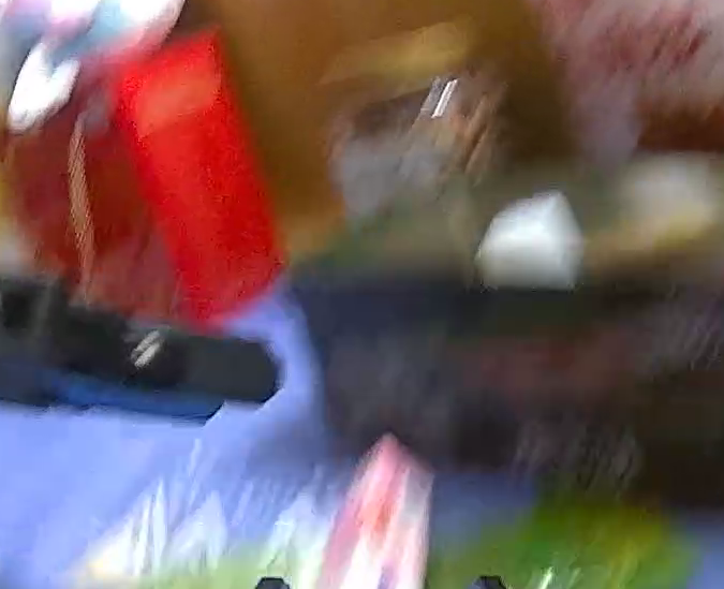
Seen from the camera, which is farther off, the green packet seen at 557,556 or the point at 600,120?
(A) the point at 600,120
(B) the green packet seen at 557,556
A
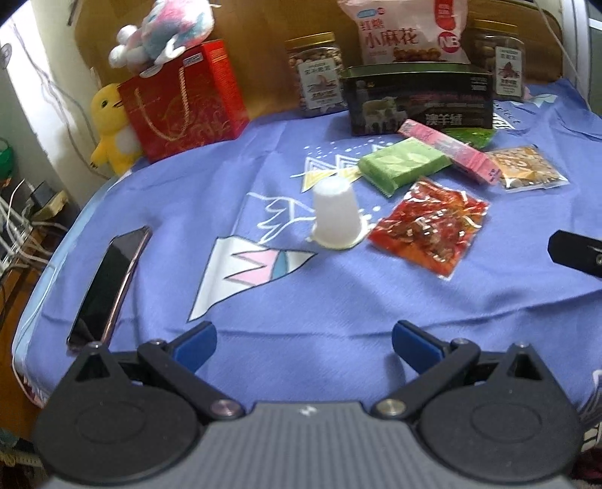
Seen from the camera, which is farther off, the pink box seen at 449,150 or the pink bag seen at 408,32?
(A) the pink box
(B) the pink bag
B
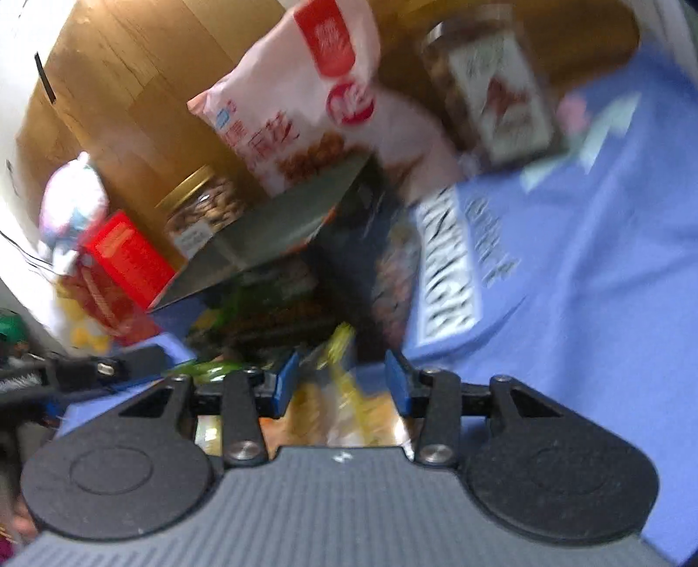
Seen from the camera, which is farther off, the blue printed pack seen at 453,261 or the point at 181,119?
(A) the blue printed pack seen at 453,261
(B) the point at 181,119
B
